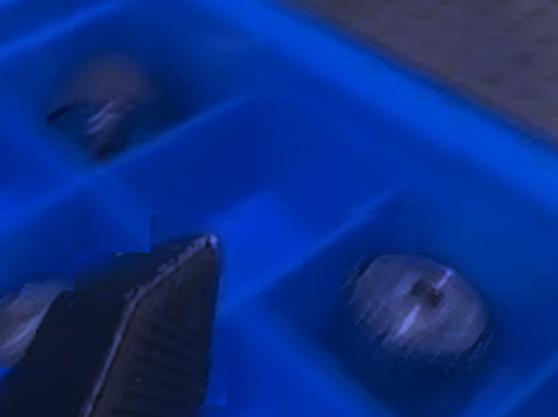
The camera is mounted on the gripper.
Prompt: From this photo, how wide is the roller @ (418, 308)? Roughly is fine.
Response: I'd say 0.03 meters.

